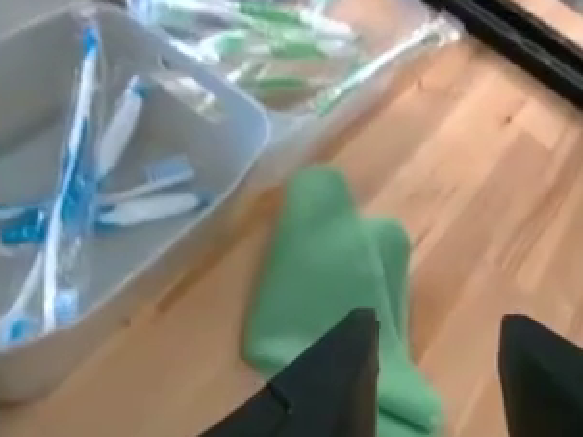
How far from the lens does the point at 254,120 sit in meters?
0.37

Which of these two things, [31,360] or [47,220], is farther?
[47,220]

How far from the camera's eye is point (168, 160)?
405 mm

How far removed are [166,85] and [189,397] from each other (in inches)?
7.23

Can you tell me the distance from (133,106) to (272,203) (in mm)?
105

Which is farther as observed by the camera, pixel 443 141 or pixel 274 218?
pixel 443 141

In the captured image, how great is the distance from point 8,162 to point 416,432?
0.28 meters

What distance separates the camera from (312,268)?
378 millimetres

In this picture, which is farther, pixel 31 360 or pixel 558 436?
pixel 31 360

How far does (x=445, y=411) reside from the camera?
1.193 feet

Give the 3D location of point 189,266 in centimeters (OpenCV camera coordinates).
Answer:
(-5.9, 2.9, 38.3)

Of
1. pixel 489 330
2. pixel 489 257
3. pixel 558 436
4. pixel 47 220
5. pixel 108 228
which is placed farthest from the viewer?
pixel 489 257

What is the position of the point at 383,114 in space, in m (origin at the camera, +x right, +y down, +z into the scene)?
(0.077, -0.086, 0.513)

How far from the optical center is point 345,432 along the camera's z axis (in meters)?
0.07

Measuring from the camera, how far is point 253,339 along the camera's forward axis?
35.8cm

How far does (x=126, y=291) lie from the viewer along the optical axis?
1.025ft

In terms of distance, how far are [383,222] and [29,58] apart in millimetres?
223

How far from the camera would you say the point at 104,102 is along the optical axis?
37.2cm

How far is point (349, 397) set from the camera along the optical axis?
7.4cm

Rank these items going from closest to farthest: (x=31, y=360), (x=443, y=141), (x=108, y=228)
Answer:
(x=31, y=360) → (x=108, y=228) → (x=443, y=141)

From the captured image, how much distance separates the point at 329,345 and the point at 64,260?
273 millimetres

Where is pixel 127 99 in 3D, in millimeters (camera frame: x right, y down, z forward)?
(-94, -70, 385)

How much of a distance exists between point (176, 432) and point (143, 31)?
0.23 meters
